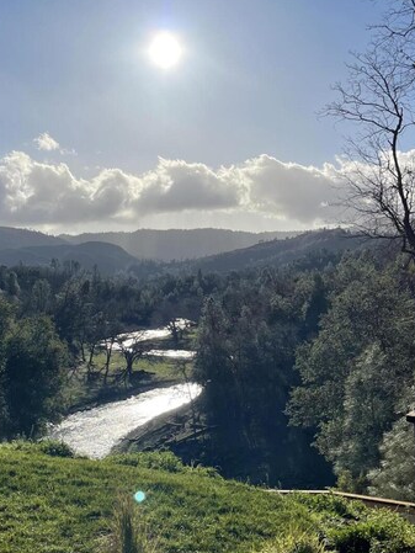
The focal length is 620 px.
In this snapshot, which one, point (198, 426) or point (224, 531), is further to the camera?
point (198, 426)

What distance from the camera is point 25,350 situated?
1276 inches

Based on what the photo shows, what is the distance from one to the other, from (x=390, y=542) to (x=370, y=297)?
19.2 m

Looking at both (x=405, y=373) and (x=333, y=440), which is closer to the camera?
(x=405, y=373)

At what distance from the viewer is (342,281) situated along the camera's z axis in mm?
37144

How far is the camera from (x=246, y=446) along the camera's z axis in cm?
4185

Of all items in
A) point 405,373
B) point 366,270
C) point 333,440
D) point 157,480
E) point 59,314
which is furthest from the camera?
point 59,314

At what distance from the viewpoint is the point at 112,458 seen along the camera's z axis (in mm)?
11569

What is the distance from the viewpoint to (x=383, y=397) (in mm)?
21669

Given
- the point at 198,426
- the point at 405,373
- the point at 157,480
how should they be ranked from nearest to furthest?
the point at 157,480 → the point at 405,373 → the point at 198,426

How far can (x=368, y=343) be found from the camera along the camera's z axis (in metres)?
24.4

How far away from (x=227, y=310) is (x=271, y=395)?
11398 mm

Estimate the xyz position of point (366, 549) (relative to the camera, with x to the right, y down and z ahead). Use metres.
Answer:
(1.29, 2.24, 5.24)

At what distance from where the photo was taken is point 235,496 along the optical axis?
24.8ft

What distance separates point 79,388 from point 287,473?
24728 mm

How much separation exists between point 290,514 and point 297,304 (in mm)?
41584

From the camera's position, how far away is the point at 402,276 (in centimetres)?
2312

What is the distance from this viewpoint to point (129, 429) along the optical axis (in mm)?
42446

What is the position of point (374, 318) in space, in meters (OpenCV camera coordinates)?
(6.10, 1.53, 23.39)

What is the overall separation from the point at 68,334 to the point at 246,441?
73.7 ft

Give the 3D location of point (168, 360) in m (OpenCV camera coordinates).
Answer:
(-4.48, 9.29, 68.94)

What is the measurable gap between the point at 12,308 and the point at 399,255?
88.7 ft
